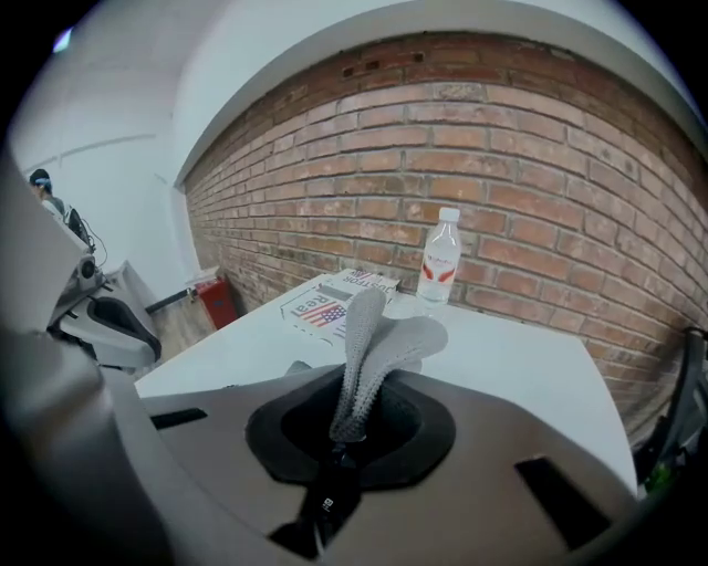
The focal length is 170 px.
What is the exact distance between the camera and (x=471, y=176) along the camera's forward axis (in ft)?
0.895

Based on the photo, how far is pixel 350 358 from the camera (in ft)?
0.313

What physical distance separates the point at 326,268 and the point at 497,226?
1.626ft

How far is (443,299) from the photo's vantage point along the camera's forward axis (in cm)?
27.8

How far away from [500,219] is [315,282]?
1.658 ft

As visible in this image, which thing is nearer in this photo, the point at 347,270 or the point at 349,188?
the point at 349,188

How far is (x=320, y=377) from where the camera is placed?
0.083 meters

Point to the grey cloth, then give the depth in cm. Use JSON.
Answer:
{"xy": [372, 331], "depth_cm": 10.8}

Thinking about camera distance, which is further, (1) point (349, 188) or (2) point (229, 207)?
(2) point (229, 207)

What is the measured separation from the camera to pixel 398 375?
0.079 m

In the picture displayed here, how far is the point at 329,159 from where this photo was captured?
41.6 cm

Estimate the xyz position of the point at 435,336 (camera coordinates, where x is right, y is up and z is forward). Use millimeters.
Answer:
(53, -36, 100)

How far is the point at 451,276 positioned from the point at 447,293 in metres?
0.033

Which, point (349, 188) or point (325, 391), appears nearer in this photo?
point (325, 391)

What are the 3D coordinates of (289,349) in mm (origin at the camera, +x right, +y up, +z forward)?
(-114, -118, 269)

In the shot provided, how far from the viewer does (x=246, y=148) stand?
1.878 ft

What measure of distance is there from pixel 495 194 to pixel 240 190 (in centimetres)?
101.1

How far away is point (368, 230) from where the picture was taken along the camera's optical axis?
0.440 m
